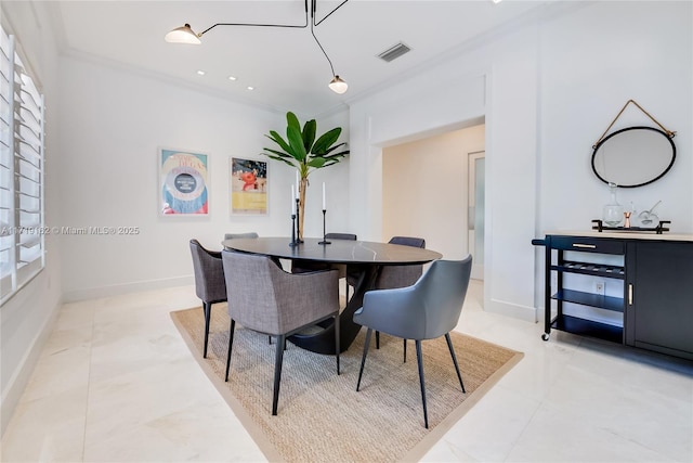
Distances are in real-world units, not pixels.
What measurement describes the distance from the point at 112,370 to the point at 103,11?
3095mm

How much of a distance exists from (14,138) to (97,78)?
101 inches

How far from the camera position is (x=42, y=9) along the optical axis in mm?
2484

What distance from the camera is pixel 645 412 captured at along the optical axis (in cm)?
154

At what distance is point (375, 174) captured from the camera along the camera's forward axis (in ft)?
14.9

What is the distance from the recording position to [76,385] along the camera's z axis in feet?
5.82

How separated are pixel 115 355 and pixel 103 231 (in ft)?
7.16

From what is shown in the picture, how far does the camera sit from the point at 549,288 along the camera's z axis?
95.7 inches

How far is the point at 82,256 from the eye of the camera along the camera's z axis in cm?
352

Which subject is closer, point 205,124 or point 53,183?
point 53,183

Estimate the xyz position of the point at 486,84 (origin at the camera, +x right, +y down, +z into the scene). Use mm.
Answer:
(1481, -1555, 3076)

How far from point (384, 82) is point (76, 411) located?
14.4ft

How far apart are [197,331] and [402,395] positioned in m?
1.90

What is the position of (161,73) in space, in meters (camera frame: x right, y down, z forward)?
(-2.44, -2.09, 3.85)

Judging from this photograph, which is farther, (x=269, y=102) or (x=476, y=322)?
(x=269, y=102)

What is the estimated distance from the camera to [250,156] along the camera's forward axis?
4.87m

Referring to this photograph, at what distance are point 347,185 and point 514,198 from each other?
2795mm

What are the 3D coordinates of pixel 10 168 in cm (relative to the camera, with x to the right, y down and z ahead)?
(-177, -33, 154)

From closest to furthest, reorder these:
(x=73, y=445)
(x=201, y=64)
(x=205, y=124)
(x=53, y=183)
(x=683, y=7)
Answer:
(x=73, y=445), (x=683, y=7), (x=53, y=183), (x=201, y=64), (x=205, y=124)

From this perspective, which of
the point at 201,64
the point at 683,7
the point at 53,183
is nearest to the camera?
the point at 683,7

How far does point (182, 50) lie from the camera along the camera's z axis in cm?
332

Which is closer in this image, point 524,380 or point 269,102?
point 524,380

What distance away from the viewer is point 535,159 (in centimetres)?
278
